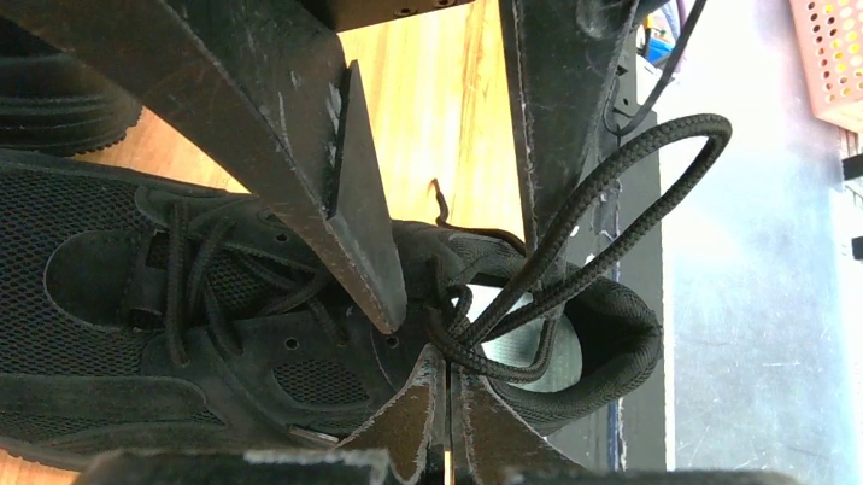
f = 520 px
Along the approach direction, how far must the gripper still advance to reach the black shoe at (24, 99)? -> 62 mm
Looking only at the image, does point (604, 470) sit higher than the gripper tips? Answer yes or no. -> no
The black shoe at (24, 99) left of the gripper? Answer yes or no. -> yes
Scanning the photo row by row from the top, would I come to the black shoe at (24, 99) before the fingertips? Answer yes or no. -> yes
